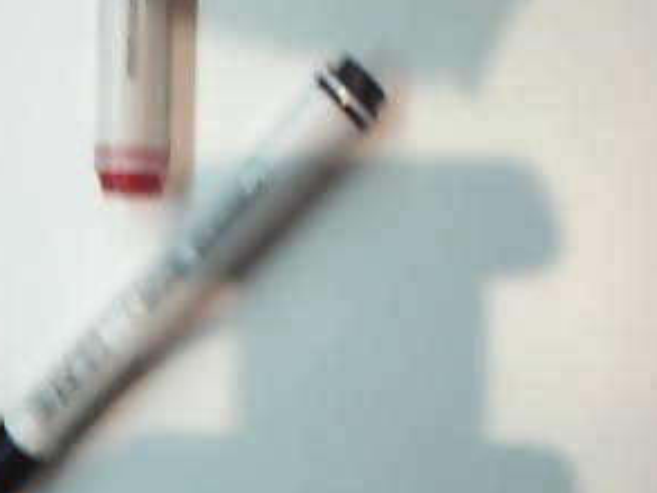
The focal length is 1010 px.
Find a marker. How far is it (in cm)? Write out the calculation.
Position in the image: (324, 124)
Edge pixels: (131, 287), (175, 328)
Apparent span = √((175 - 131)² + (328 - 287)²) = 60 px
True span ≈ 1.4 cm
Distance from the camera = focal length × true span / apparent span = 1010 × 1.4 / 60 = 23.6 cm
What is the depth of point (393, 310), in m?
0.23
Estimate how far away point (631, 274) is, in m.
0.22
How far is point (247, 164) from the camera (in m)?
0.23
